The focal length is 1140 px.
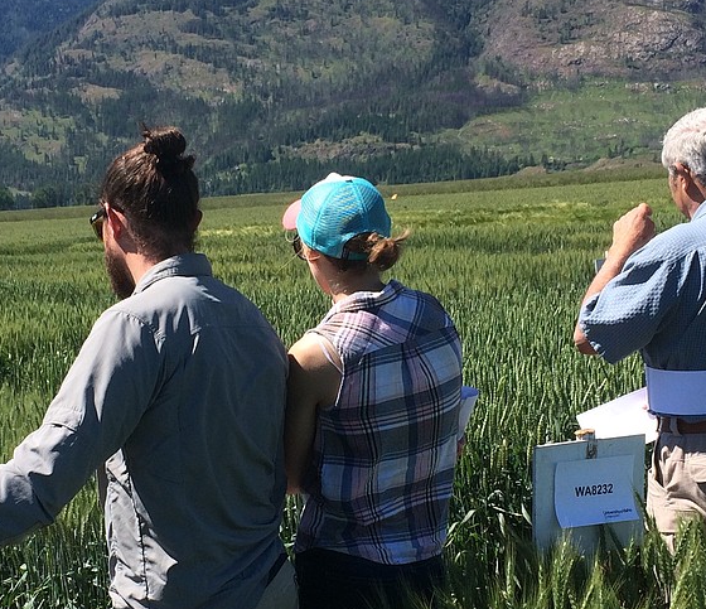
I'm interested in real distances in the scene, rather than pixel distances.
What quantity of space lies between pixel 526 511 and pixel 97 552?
1650 millimetres

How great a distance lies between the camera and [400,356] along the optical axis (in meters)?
2.42

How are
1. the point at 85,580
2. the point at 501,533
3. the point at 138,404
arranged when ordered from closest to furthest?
the point at 138,404 < the point at 85,580 < the point at 501,533

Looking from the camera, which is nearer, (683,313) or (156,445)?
(156,445)

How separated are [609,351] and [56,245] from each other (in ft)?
117

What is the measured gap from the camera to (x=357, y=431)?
2422 millimetres

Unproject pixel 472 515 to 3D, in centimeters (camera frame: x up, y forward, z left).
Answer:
(-74, 399, -42)

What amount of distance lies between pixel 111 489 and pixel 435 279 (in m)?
12.7

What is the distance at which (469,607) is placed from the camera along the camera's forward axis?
2.21 meters

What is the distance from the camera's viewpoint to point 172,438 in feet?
7.23

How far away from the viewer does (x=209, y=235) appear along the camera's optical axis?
36.2 metres

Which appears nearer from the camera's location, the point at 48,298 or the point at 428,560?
the point at 428,560

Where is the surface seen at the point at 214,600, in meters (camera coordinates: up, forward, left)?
(-0.59, 2.26, 0.27)

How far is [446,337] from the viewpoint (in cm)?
253

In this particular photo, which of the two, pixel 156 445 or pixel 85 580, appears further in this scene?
pixel 85 580

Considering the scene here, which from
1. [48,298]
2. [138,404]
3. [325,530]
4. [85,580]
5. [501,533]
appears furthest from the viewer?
[48,298]

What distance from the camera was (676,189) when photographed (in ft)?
10.1

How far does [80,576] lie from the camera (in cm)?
331

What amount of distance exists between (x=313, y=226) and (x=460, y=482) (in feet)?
6.53

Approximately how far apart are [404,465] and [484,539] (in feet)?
5.22

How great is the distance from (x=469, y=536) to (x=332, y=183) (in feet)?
6.10

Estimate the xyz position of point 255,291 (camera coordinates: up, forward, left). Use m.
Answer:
(0.15, 14.78, 1.25)

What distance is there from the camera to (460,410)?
2.62 meters
